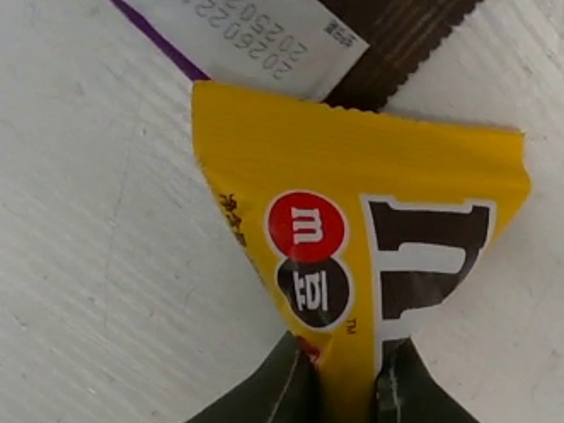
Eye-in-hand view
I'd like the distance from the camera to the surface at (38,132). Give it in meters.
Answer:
0.144
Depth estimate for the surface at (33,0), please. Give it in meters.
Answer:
0.133
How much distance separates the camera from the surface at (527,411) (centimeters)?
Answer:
15.8
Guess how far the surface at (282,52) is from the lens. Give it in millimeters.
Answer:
118
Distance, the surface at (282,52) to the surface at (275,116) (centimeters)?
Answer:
1.1
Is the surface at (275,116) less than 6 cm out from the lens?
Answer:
No
